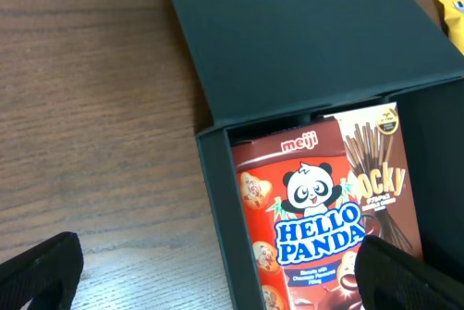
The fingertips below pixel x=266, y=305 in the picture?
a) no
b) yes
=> a)
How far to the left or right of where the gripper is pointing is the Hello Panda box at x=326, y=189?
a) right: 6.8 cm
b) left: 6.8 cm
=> a)
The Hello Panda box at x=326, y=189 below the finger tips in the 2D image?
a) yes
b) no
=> b)
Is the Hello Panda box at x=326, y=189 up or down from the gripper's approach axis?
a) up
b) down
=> b)
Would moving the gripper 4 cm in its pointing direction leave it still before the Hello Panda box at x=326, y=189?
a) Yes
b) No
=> a)
